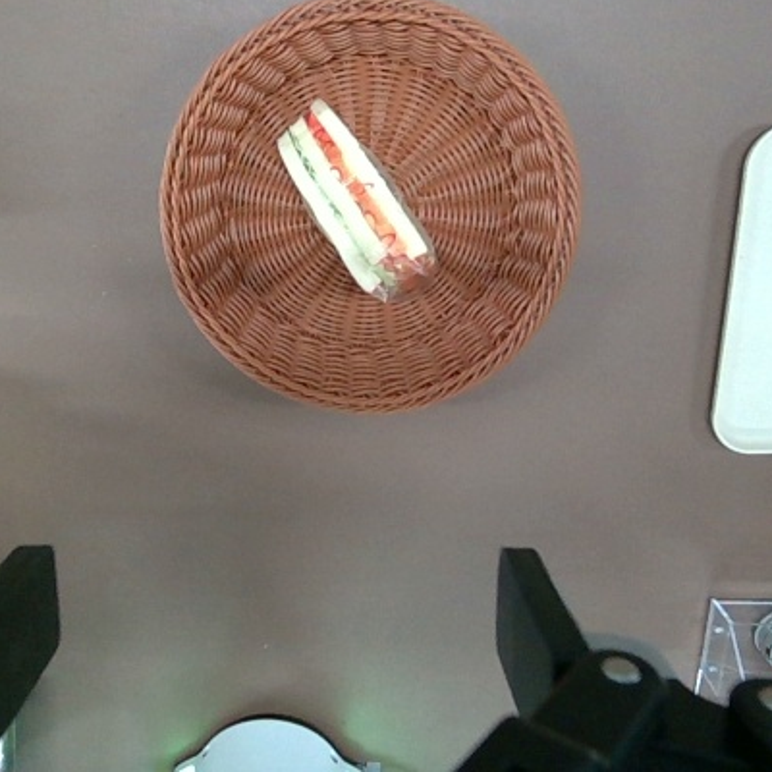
Comparing the basket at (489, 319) with the sandwich, the fingertips are nearer to the sandwich.
